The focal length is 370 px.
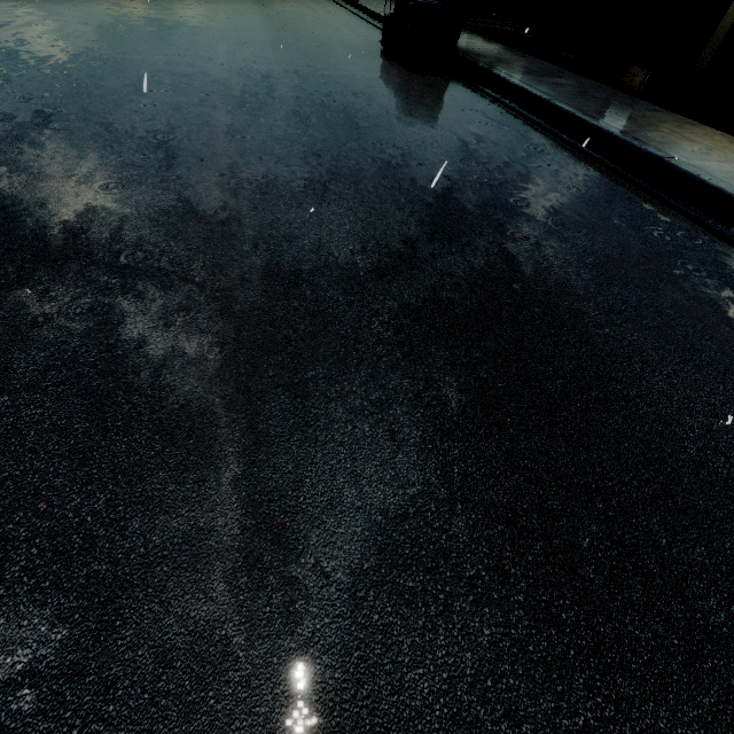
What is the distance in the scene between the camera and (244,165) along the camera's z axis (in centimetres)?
402

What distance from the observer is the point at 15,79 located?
201 inches

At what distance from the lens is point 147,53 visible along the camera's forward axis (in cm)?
695

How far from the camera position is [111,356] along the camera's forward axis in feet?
6.86

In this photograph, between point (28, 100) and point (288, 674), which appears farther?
point (28, 100)

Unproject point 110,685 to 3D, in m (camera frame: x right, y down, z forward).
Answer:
(-0.84, 1.04, 1.20)

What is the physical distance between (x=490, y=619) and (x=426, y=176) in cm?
441

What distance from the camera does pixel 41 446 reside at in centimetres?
170

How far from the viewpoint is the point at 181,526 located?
5.04 ft

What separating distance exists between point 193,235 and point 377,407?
2.19 m

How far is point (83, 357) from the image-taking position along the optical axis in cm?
206

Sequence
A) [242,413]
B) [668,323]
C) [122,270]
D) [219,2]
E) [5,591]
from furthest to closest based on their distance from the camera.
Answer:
[219,2] > [668,323] > [122,270] > [242,413] > [5,591]

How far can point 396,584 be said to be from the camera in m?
1.48

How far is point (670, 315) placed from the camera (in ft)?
9.73

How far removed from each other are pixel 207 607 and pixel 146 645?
0.68 feet

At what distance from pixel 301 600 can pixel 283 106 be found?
6.57 metres

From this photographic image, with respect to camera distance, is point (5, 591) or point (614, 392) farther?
point (614, 392)

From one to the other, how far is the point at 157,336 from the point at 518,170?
486 cm

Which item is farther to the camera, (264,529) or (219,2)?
(219,2)

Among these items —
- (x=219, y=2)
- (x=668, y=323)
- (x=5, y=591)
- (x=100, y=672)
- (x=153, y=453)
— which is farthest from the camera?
(x=219, y=2)

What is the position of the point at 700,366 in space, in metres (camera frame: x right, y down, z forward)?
(2.35, 0.00, 2.59)

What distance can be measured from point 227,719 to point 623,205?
18.7 ft

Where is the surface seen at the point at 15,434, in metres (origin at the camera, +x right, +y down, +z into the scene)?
(-1.65, 0.32, 1.72)
